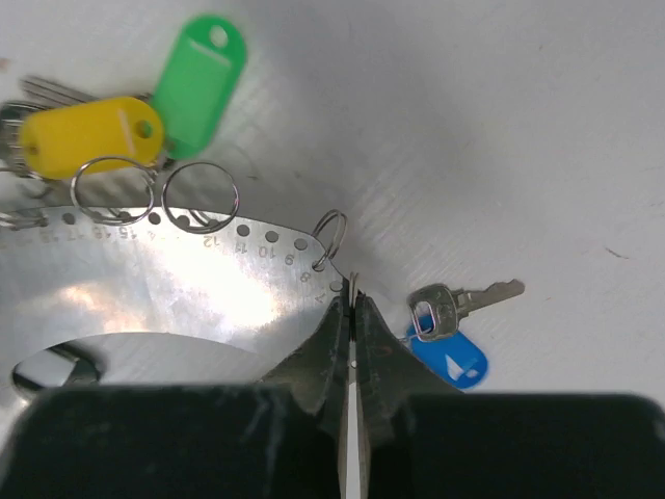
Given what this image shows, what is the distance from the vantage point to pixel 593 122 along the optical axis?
0.566 ft

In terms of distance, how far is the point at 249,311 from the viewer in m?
0.179

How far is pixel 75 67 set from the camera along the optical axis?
153 millimetres

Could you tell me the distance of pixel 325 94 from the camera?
0.162 meters

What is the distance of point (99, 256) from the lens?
0.554ft

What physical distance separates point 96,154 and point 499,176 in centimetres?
15.0

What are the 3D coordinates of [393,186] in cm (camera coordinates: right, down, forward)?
(2.4, -2.5, 17.6)

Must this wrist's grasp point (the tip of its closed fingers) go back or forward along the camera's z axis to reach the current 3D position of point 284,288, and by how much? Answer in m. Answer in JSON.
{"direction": "forward", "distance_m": 0.027}

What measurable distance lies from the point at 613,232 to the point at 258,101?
0.160 metres

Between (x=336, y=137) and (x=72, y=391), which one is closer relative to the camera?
(x=72, y=391)

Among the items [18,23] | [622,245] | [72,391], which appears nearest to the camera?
[72,391]

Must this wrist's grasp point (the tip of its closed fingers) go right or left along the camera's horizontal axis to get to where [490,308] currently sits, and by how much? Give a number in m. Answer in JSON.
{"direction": "right", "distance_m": 0.065}

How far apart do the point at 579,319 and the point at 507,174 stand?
83mm

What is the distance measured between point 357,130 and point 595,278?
0.422ft

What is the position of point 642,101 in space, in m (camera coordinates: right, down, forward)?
(0.124, -0.059, 0.171)

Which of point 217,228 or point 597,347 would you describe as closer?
point 217,228

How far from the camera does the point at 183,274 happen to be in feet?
0.568

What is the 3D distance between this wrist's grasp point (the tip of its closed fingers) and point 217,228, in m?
0.059

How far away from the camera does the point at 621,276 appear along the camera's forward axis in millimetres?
199

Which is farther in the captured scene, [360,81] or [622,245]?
[622,245]

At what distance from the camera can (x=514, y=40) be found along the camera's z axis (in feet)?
0.525

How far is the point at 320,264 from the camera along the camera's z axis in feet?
0.564

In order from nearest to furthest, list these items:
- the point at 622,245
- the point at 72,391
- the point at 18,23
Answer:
the point at 72,391
the point at 18,23
the point at 622,245

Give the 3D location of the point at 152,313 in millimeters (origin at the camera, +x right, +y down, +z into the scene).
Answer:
(-70, 25, 178)

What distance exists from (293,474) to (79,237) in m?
0.154

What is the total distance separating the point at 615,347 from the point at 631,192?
79mm

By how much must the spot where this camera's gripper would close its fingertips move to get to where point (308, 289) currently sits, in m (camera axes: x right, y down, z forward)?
(-0.016, -0.003, 0.027)
